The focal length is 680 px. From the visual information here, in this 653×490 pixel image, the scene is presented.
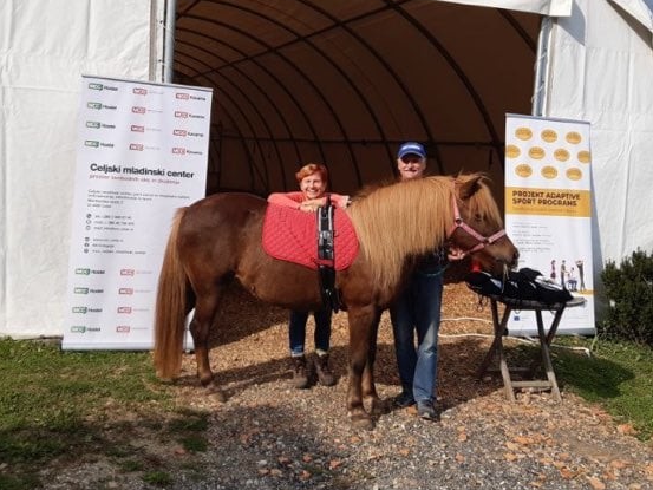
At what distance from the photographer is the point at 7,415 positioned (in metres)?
4.18

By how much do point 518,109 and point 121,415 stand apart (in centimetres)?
676

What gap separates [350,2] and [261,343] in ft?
15.6

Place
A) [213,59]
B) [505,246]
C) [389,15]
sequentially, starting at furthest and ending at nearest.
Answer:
[213,59], [389,15], [505,246]

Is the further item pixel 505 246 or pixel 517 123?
pixel 517 123

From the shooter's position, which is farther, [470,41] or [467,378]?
[470,41]

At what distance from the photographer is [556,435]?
478 centimetres

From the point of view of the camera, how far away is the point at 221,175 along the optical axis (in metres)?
17.9

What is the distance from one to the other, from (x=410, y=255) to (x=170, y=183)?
7.75 ft

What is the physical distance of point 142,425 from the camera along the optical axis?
168 inches

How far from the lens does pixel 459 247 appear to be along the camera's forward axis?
4.51 meters

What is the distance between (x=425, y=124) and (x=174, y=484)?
25.8 ft

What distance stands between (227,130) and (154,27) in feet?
37.6

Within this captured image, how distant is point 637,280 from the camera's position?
718cm

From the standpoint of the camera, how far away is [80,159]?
17.9 ft

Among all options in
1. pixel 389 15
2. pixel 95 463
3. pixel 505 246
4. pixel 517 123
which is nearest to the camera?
pixel 95 463

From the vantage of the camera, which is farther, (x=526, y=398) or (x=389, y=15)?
(x=389, y=15)

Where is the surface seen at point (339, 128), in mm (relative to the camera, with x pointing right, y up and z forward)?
(235, 2134, 12273)

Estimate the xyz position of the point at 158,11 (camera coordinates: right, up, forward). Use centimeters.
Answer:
(-147, 206, 578)

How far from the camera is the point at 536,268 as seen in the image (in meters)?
6.85

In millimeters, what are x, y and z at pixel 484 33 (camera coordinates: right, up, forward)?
(1993, 2667, 8495)

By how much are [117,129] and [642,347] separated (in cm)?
557

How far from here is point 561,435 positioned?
4791mm
